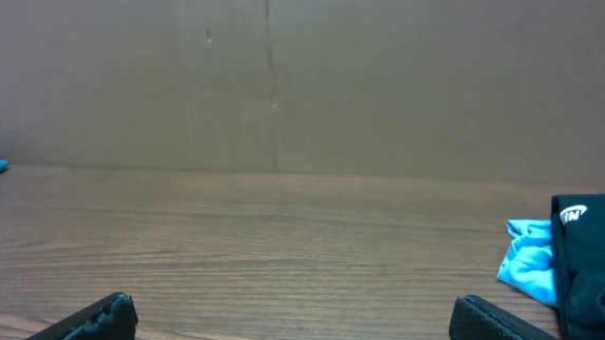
[request] Is the white logo on the left or right of the gripper as seen in the photo?
[reply] right
